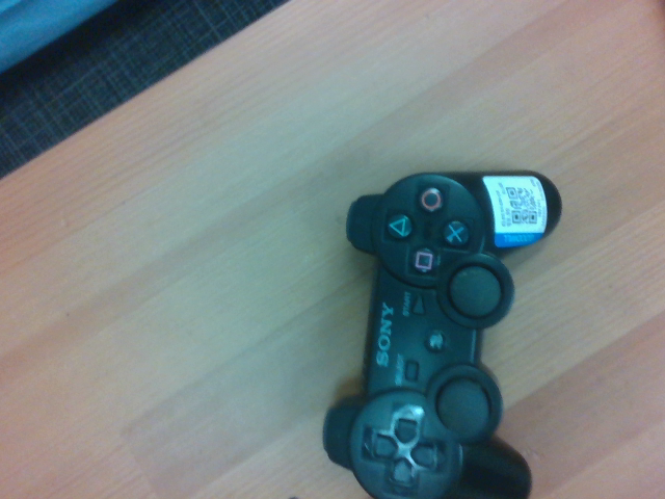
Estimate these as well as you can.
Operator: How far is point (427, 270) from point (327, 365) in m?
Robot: 0.077
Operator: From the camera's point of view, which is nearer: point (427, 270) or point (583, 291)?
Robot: point (427, 270)
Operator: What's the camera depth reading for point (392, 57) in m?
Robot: 0.301
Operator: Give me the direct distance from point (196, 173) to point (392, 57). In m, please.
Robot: 0.108
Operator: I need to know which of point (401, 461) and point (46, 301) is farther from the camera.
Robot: point (46, 301)
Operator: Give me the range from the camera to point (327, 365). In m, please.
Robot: 0.299
